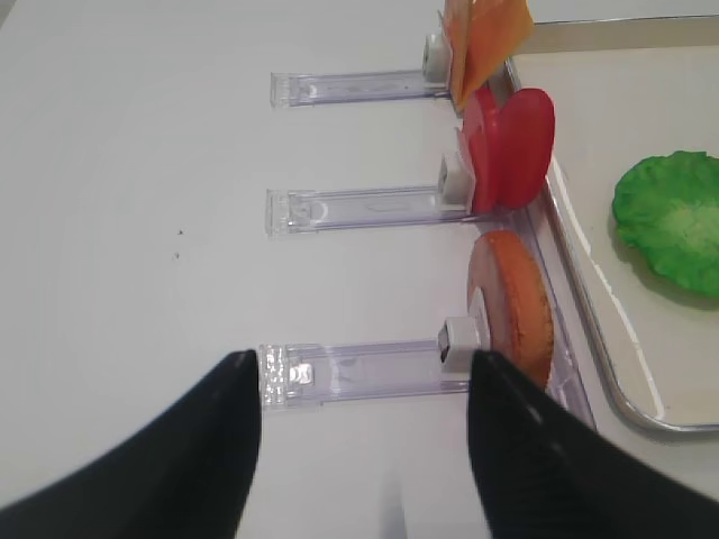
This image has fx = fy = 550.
- forward distance from fingertips along the gripper's pointing direction to the tray @ (633,84): 38 cm.
- gripper lateral delta to the tray @ (633,84): Right: 23 cm.
